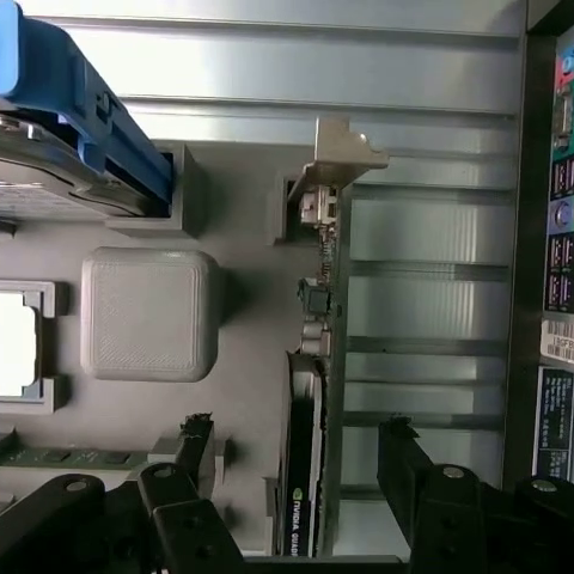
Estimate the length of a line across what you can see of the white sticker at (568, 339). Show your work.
Physical size ~ 1.7 cm
Edges: (565, 361), (571, 324)
Apparent size = sqrt((571 - 565)**2 + (361 - 324)**2) = 37 px
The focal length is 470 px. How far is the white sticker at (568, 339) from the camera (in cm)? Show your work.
Distance = focal length * physical size / apparent size = 470 * 1.7 / 37 = 21.6 cm
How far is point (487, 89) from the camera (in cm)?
23.8
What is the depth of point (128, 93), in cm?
24.0
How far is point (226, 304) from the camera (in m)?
0.24
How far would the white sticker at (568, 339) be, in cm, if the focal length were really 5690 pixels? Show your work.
Distance = focal length * physical size / apparent size = 5690 * 1.7 / 37 = 261.4 cm
